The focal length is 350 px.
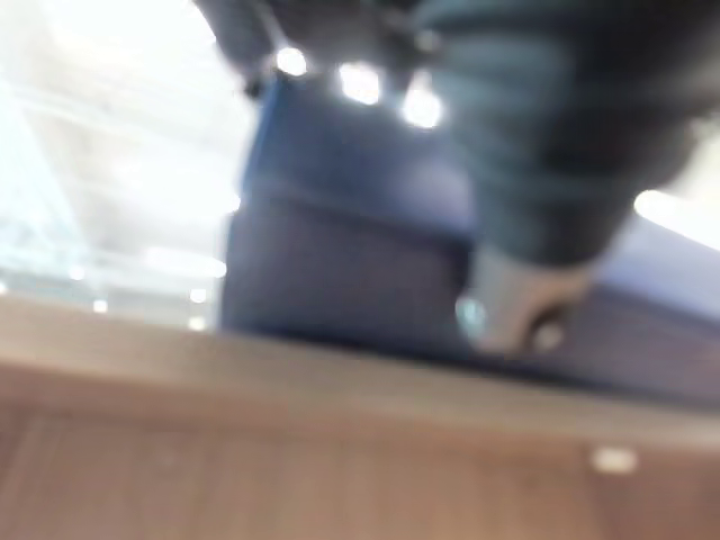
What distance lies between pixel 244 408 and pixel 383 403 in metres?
0.049

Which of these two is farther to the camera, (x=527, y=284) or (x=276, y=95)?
(x=276, y=95)

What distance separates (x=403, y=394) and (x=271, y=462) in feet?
0.205

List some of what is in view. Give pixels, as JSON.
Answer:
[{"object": "folder", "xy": [339, 259]}]

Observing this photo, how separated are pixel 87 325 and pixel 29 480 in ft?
0.185

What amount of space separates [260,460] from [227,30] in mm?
143

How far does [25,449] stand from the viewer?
11.8 centimetres

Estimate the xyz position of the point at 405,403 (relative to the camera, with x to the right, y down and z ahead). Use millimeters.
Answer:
(14, 43, 133)

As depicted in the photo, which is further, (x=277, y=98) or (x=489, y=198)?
(x=277, y=98)

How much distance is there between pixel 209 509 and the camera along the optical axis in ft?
0.426

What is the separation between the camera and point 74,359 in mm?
103

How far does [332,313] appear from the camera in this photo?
0.455ft

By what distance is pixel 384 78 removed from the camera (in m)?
0.091

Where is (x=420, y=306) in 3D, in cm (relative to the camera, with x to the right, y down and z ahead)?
(2.0, 0.6, 13.5)

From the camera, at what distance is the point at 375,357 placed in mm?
150

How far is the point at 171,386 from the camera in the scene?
0.109 meters

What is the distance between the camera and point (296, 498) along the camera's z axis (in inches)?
5.60

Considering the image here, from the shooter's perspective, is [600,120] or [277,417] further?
[277,417]
